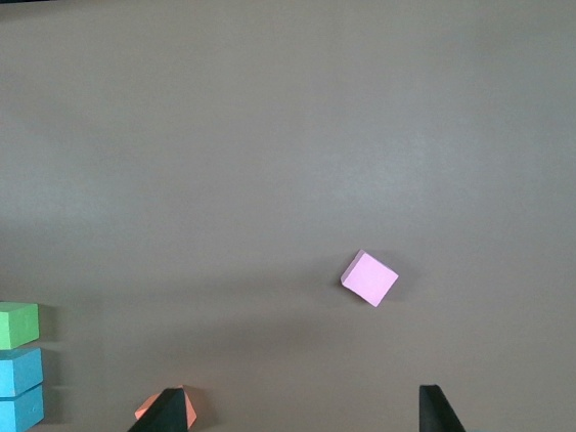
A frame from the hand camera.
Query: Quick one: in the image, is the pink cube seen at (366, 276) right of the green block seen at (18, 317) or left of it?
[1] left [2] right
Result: 2
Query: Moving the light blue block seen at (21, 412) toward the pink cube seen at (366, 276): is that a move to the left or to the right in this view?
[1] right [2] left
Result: 1
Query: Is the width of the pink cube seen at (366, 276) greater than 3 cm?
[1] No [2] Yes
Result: 2
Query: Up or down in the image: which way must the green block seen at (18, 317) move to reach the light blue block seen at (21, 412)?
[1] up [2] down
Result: 2
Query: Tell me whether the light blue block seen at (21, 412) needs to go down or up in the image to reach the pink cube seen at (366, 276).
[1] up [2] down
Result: 1
